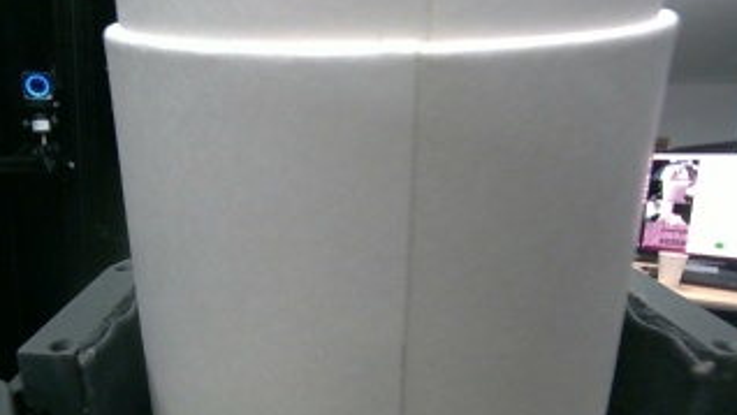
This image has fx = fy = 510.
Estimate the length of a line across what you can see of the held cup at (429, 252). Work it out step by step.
Physical span ≈ 5.8 cm
Edges: (133, 252), (631, 252)
Apparent span = 631 - 133 = 498 px
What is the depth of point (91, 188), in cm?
147.5
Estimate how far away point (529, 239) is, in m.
0.05
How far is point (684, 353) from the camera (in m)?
0.07
